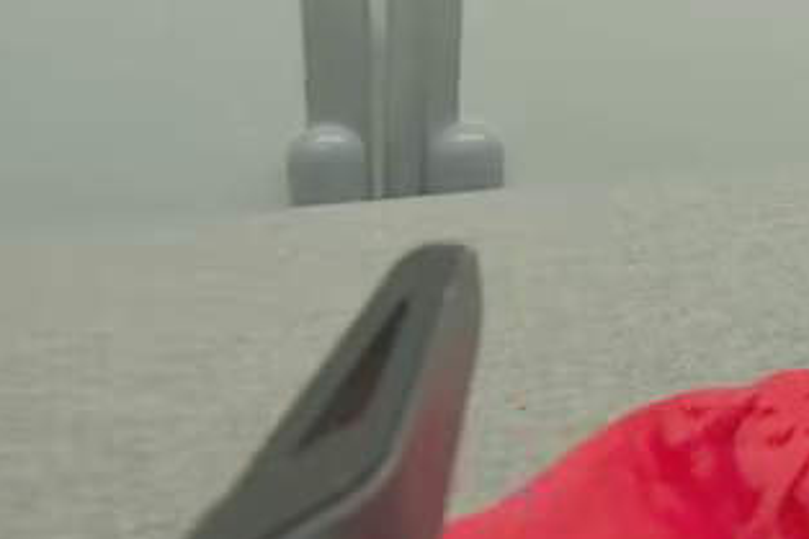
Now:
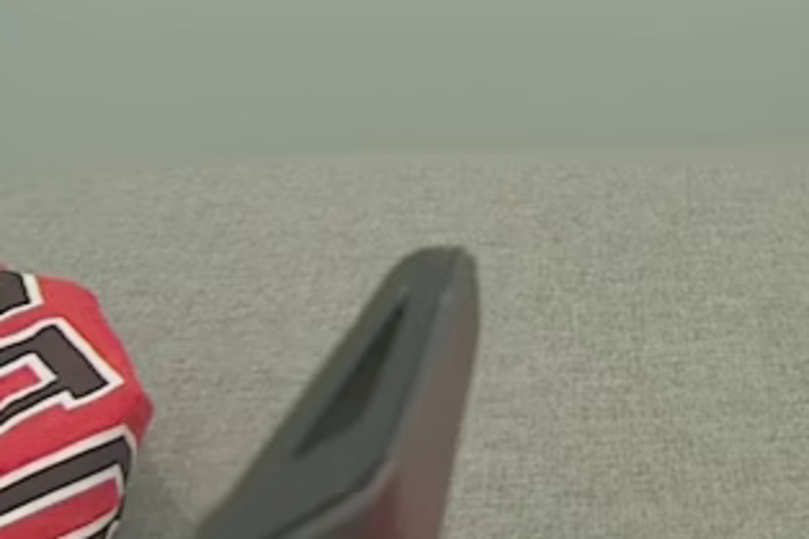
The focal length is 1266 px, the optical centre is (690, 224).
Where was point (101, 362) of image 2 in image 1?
out of view
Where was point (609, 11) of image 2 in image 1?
out of view
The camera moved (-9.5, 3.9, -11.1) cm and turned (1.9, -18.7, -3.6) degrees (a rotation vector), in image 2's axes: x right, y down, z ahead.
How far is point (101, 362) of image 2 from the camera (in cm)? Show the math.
In image 1: out of view, so can't triangulate
Depth by eye ≈ 26.3 cm
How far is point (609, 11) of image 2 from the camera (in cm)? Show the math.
In image 1: out of view, so can't triangulate
Depth by eye ≈ 74.4 cm
